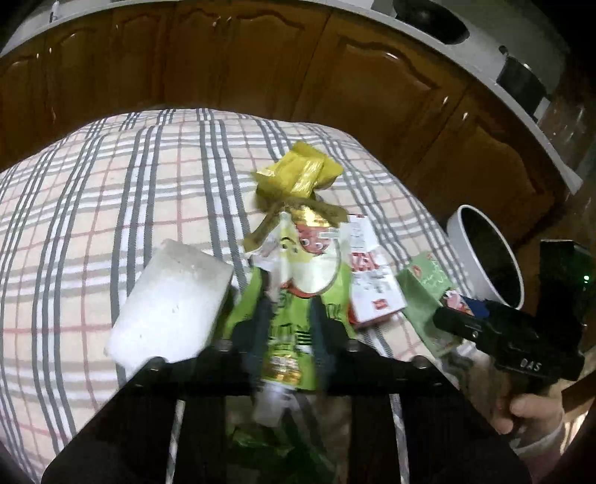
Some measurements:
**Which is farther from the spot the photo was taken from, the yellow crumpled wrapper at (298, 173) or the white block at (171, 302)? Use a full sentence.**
Of the pair the yellow crumpled wrapper at (298, 173) and the white block at (171, 302), the one farther out is the yellow crumpled wrapper.

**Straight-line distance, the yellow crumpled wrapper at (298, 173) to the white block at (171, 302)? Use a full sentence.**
Between the yellow crumpled wrapper at (298, 173) and the white block at (171, 302), the distance is 5.0 inches.

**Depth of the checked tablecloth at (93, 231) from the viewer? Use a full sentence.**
The camera is separated from the checked tablecloth at (93, 231) by 5.3 inches.

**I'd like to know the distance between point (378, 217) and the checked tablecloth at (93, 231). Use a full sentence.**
In the real scene, point (378, 217) and the checked tablecloth at (93, 231) are separated by 10.8 inches, point to point.

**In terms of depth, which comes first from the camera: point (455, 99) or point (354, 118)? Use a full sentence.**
In the depth comparison of point (455, 99) and point (354, 118), the closer one is point (455, 99).

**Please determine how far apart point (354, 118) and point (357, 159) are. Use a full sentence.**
Going straight from point (354, 118) to point (357, 159) covers 18.0 inches.

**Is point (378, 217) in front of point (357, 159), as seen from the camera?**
yes

